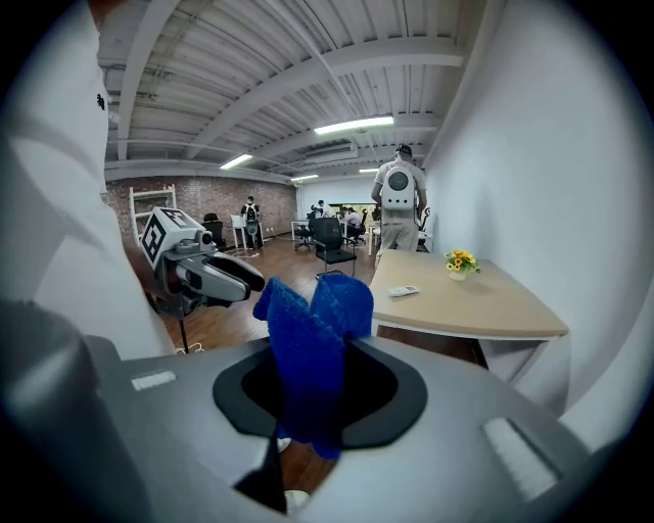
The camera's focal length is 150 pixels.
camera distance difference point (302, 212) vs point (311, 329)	18.4 feet
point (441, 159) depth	7.0 feet
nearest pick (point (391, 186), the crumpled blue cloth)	the crumpled blue cloth
